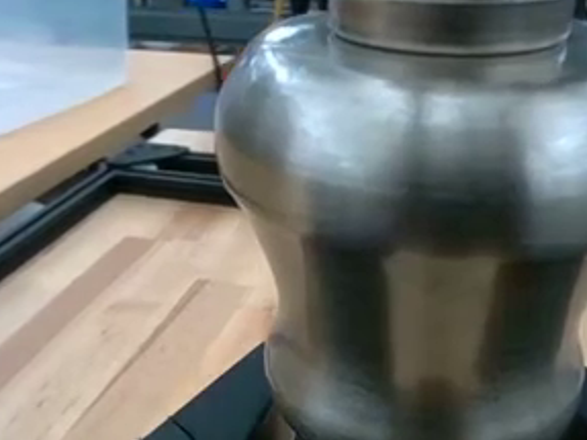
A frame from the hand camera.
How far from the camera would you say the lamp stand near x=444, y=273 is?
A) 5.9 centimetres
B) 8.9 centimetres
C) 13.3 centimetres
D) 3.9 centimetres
A) 5.9 centimetres
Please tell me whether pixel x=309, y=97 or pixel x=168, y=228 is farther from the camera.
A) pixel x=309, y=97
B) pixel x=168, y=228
B) pixel x=168, y=228
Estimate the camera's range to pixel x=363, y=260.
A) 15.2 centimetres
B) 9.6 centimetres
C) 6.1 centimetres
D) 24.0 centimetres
C) 6.1 centimetres
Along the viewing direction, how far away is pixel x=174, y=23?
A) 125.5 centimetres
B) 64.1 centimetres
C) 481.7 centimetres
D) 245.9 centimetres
D) 245.9 centimetres
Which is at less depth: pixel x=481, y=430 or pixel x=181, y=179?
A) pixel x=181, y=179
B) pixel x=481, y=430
B) pixel x=481, y=430
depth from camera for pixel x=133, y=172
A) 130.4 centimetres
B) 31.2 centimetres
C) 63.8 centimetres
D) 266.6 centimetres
C) 63.8 centimetres
